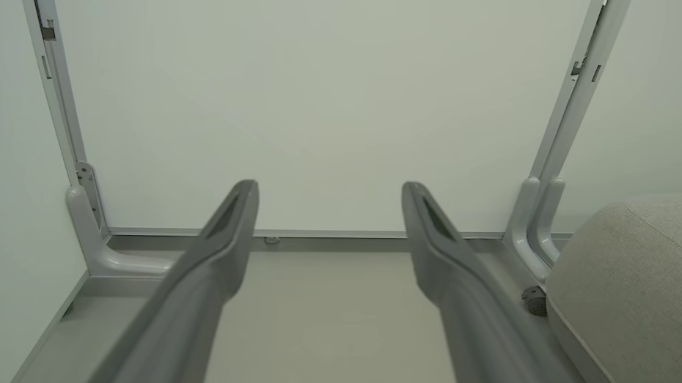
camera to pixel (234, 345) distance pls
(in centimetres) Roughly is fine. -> 65 centimetres
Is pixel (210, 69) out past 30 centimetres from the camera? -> yes
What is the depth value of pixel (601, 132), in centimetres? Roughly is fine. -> 81 centimetres
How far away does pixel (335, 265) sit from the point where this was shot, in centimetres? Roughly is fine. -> 85 centimetres
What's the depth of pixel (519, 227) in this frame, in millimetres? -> 894 millimetres
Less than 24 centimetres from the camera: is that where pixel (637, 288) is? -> no
